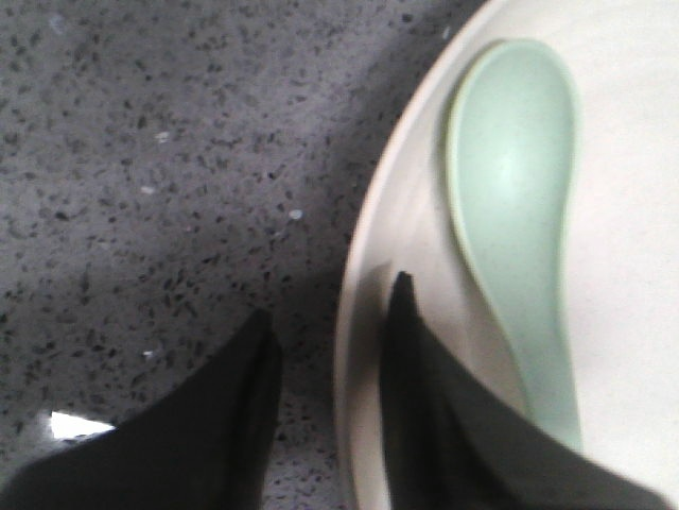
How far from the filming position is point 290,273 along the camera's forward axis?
139 mm

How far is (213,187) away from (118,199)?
2.3 centimetres

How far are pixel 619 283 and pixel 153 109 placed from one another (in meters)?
0.145

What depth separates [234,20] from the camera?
0.137 m

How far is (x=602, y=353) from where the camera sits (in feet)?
0.529

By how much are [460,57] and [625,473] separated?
5.37 inches

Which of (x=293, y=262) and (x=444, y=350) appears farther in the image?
(x=293, y=262)

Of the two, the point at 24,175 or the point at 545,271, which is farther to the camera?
the point at 545,271

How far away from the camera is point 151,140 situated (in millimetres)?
132

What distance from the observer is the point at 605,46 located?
148 millimetres

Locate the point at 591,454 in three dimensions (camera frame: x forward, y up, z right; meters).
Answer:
(0.160, -0.068, 0.077)

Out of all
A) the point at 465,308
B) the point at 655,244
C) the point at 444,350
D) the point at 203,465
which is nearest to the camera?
the point at 203,465

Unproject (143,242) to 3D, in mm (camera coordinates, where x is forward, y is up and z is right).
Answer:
(131, -3, -49)

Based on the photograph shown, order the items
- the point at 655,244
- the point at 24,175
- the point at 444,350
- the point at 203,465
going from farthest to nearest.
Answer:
the point at 655,244 > the point at 24,175 > the point at 444,350 > the point at 203,465

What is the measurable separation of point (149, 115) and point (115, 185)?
2.0cm

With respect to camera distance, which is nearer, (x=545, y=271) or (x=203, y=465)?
(x=203, y=465)

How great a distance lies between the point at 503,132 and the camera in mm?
137

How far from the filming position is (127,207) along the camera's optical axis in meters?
0.130

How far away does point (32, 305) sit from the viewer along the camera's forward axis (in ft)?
0.410

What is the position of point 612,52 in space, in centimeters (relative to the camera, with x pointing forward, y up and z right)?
(15.0, 5.1, 7.8)

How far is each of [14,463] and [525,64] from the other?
16.1cm

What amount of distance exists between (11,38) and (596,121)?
0.520 ft

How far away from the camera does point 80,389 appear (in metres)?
0.127
